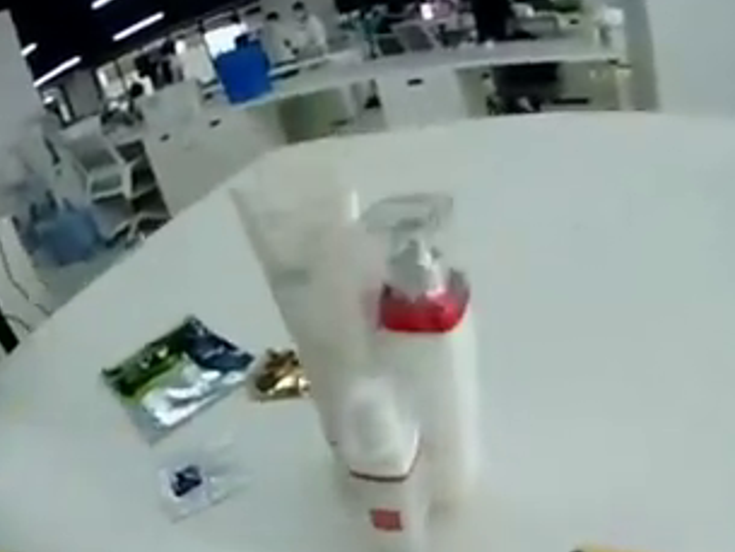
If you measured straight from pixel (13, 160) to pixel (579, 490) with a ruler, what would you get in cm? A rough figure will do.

Straight line: 478 centimeters.

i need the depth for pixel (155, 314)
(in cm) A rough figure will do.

I'd estimate 56 centimeters.

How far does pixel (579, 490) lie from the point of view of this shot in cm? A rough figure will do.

Close to 25 centimeters.

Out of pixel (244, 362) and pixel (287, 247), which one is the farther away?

Pixel (244, 362), by depth.

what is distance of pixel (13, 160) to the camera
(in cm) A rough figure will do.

Somewhere near 359 centimeters.

